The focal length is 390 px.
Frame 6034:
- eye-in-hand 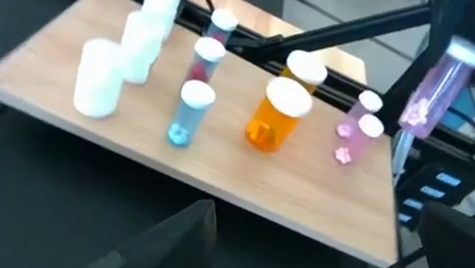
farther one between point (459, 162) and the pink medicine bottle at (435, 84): point (459, 162)
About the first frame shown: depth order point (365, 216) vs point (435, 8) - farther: point (365, 216)
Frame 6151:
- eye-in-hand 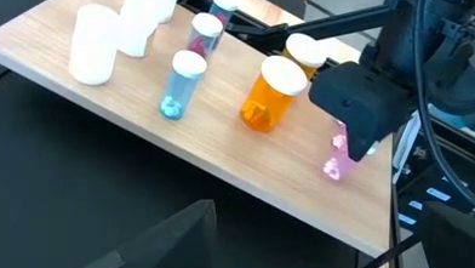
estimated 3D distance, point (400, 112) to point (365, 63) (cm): 5.4
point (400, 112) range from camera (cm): 26.4
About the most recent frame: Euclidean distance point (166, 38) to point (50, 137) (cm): 15.5
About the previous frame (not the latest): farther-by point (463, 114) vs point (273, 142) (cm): 27.3
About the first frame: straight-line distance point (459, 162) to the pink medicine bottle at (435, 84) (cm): 45.0
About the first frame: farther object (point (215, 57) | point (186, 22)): point (186, 22)
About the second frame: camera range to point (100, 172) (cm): 35.5
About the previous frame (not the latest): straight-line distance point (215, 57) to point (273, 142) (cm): 10.0
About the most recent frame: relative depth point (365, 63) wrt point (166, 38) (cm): -13.4
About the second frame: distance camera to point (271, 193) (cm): 35.5
